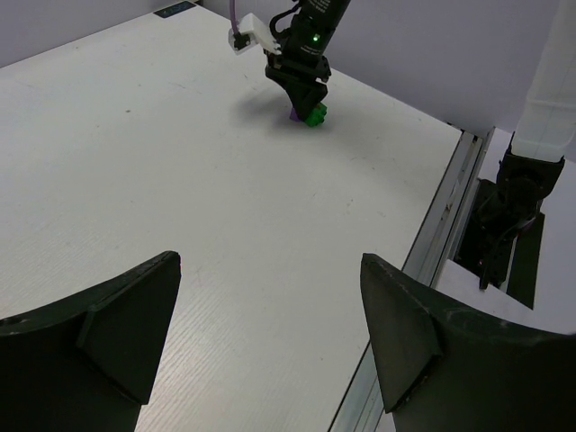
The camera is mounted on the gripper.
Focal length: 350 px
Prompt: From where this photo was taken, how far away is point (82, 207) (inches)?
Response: approximately 17.4 in

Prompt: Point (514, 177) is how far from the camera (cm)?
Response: approximately 44.6 cm

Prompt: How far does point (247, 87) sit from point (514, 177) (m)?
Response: approximately 0.461 m

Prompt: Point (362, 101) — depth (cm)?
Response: approximately 69.6 cm

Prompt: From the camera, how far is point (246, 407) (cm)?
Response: approximately 34.2 cm

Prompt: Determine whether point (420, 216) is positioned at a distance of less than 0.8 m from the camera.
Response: yes

